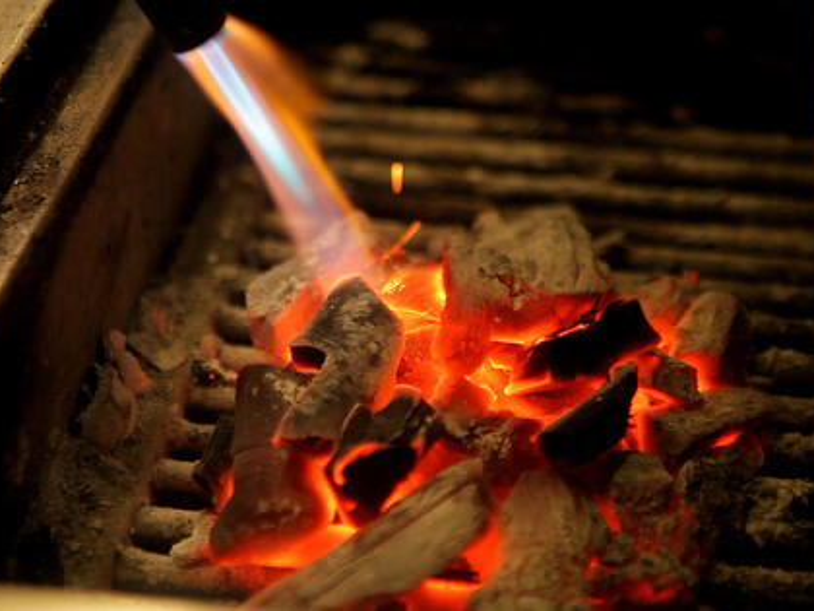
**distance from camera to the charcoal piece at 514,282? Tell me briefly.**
38.0 cm or so.

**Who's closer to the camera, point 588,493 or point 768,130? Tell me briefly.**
Closer: point 588,493

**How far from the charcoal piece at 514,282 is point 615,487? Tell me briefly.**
They're about 8.6 cm apart.

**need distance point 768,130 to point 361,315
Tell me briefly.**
About 22.2 cm apart.

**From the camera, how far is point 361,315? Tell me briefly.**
I'd estimate 36.3 cm.

